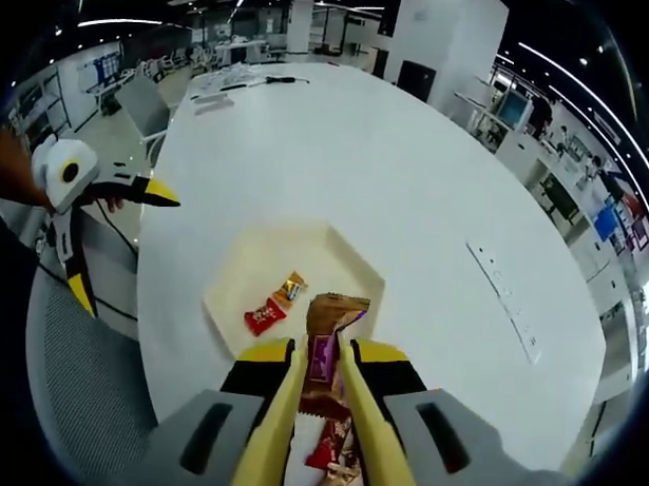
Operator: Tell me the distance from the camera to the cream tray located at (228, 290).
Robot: I'd estimate 0.262m.
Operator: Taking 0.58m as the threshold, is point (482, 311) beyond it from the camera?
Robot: No.
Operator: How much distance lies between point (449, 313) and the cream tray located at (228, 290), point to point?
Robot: About 0.317m apart.
